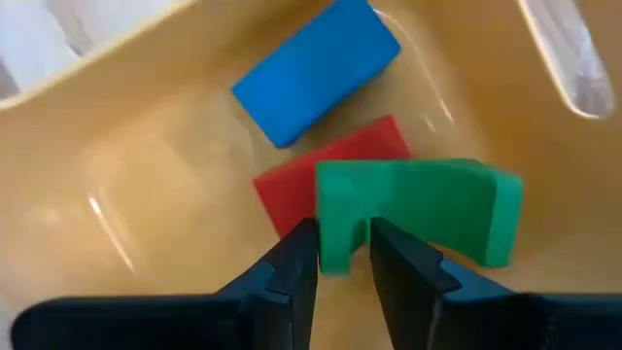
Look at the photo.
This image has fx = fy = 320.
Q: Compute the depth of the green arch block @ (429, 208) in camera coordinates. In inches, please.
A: The camera is separated from the green arch block @ (429, 208) by 4.3in.
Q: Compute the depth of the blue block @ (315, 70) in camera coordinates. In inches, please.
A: The camera is separated from the blue block @ (315, 70) by 4.4in.
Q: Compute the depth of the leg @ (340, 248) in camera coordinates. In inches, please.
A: The camera is separated from the leg @ (340, 248) by 4.1in.
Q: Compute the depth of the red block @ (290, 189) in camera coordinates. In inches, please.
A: The camera is separated from the red block @ (290, 189) by 4.9in.
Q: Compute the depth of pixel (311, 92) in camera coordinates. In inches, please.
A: The camera is separated from pixel (311, 92) by 4.4in.
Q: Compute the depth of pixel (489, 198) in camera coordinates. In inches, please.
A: The camera is separated from pixel (489, 198) by 3.9in.
